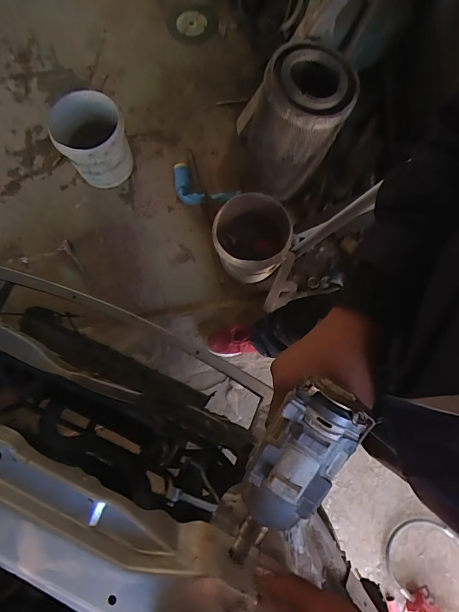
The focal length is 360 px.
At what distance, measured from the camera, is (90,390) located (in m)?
0.74

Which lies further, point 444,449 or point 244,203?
point 244,203

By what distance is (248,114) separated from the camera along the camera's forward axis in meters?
1.44

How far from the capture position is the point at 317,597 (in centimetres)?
27.4

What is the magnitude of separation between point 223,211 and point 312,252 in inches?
16.37

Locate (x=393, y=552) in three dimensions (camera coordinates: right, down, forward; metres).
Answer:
(0.542, 0.817, 1.207)

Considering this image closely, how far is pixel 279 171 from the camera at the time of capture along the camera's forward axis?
1329 millimetres

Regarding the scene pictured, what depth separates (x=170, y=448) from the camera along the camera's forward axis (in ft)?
2.75

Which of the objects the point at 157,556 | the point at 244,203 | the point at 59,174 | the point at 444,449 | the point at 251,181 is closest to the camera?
the point at 444,449

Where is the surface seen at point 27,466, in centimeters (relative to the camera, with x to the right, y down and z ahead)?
(-17.5, 13.9, 31.5)

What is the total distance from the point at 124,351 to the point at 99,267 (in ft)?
1.17

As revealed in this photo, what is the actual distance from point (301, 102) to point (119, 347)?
103.1 cm

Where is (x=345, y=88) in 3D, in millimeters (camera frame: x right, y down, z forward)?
(358, -671, 1125)

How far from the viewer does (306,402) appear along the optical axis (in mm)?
272

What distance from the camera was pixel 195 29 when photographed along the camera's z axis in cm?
181.1

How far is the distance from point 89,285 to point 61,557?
1.28 m

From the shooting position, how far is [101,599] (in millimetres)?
280

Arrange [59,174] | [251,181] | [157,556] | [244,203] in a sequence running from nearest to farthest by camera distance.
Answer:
[157,556], [244,203], [251,181], [59,174]

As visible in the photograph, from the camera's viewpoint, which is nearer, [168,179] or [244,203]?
[244,203]

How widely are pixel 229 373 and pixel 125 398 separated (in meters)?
0.27

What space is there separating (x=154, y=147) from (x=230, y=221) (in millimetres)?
629

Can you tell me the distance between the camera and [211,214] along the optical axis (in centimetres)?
150.4

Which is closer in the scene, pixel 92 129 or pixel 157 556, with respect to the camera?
pixel 157 556
